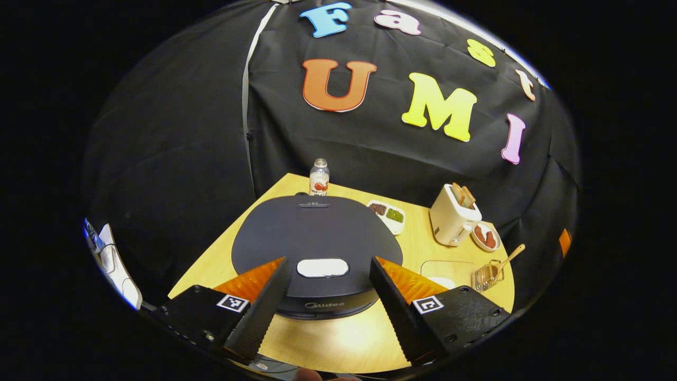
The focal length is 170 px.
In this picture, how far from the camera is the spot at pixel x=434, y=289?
The camera is 8.1 centimetres from the spot at pixel x=434, y=289.

